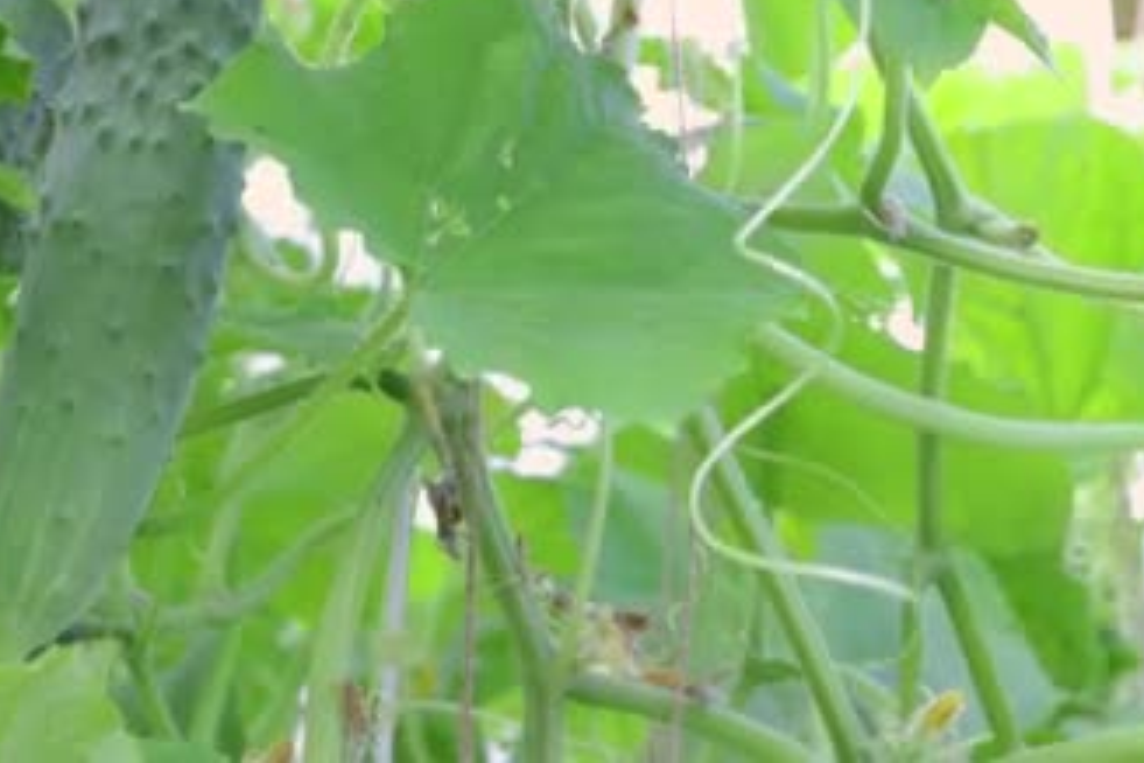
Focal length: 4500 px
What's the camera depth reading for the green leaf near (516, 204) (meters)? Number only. 0.704
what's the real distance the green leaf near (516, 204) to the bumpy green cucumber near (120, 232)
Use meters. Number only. 0.068
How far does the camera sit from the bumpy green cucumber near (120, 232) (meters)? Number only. 0.726
